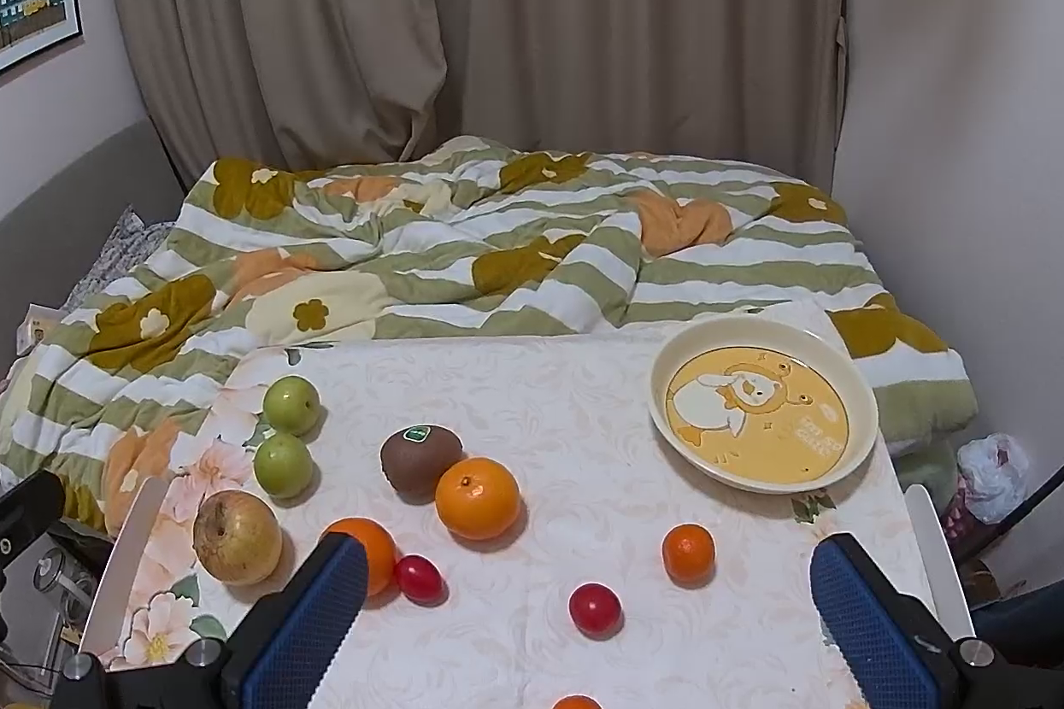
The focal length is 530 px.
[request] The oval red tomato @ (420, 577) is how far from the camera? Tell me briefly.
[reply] Estimated at 317 millimeters.
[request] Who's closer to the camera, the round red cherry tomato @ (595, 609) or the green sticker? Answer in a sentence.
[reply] That would be the round red cherry tomato.
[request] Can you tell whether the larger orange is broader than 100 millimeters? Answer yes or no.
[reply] No
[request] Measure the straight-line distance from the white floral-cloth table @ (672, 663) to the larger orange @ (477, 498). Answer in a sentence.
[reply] My estimate is 166 millimeters.
